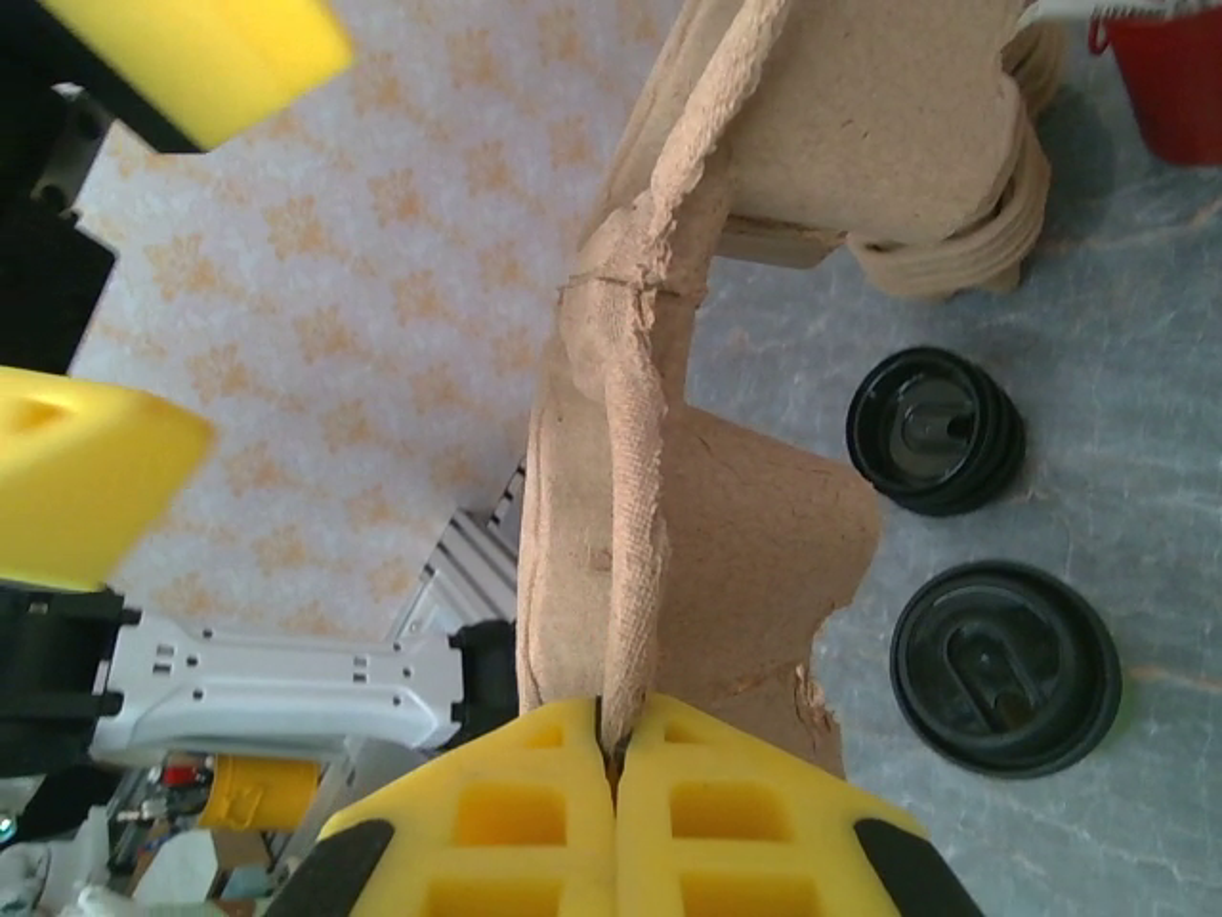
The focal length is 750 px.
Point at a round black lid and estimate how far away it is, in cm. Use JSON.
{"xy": [1007, 665], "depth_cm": 29.9}
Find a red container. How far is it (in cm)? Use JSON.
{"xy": [1165, 77], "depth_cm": 38.0}
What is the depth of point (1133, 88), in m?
0.405
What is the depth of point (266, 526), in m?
0.719
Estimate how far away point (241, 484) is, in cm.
69.1
